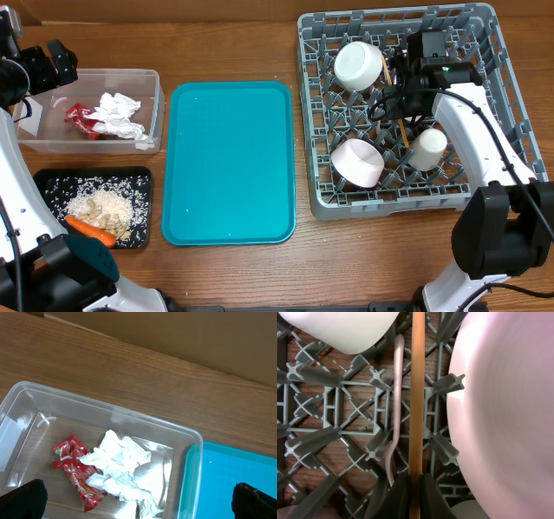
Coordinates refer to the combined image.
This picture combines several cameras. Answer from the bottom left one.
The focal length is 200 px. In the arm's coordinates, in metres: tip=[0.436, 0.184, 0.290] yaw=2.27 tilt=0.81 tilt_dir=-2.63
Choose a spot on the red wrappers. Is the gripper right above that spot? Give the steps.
Red wrappers: at (76, 471)
Spot straight below the gripper: (110, 489)
Gap right in the image ≈ -0.059 m
Gap up in the image ≈ 0.029 m
Image right, in the arm's axes = (cos(yaw), sin(yaw)) = (cos(2.27), sin(2.27)) = (-0.644, 0.765)
Image up, in the arm's axes = (-sin(yaw), cos(yaw)) = (-0.765, -0.644)
Move = gap right × image right + gap up × image up = -0.059 × (-0.644, 0.765) + 0.029 × (-0.765, -0.644) = (0.016, -0.064) m
Goal = tip + move = (0.436, 0.184) + (0.016, -0.064) = (0.452, 0.120) m
Distance to move = √(0.016² + (-0.064)²) = 0.066 m
Lined up (within 0.02 m)? 0.066 ≥ 0.02, so no
